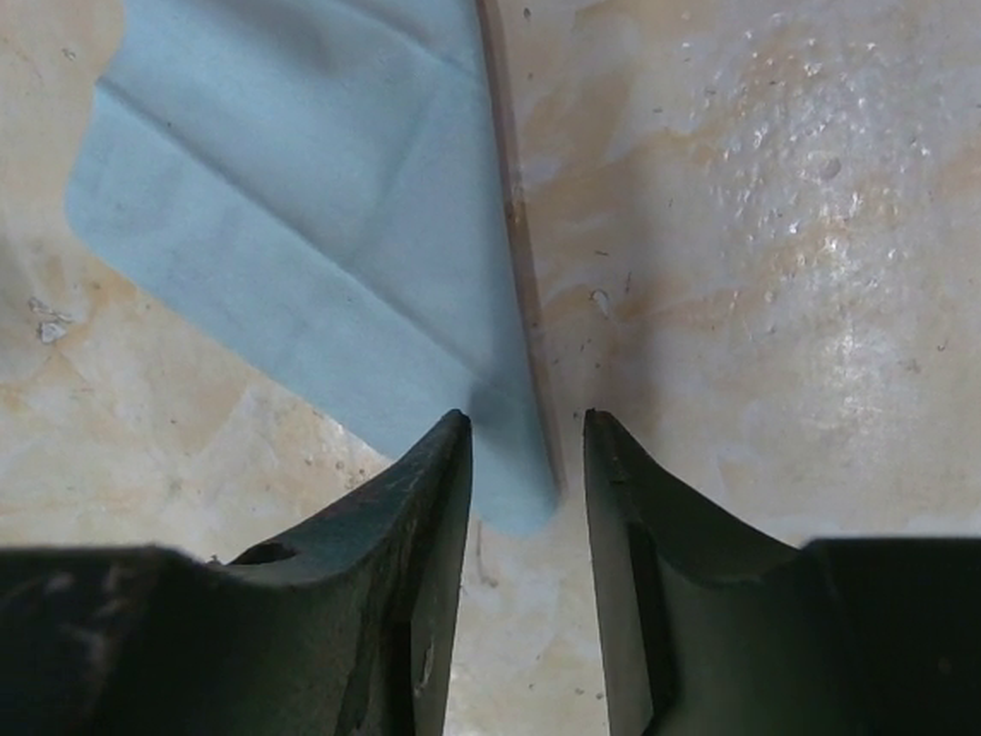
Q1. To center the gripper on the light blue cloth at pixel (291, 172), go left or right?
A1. Left.

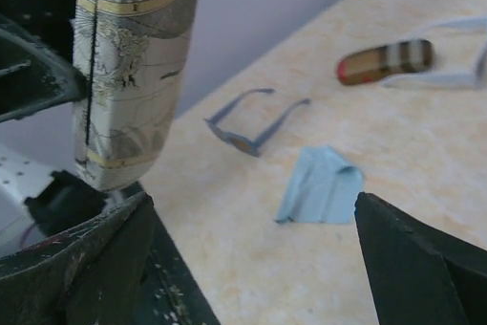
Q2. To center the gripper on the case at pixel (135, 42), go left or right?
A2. Left.

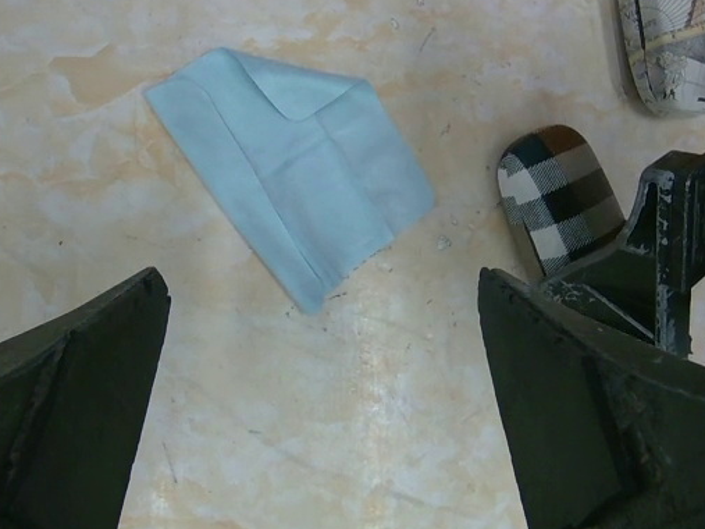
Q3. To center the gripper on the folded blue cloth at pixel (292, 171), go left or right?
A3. Left.

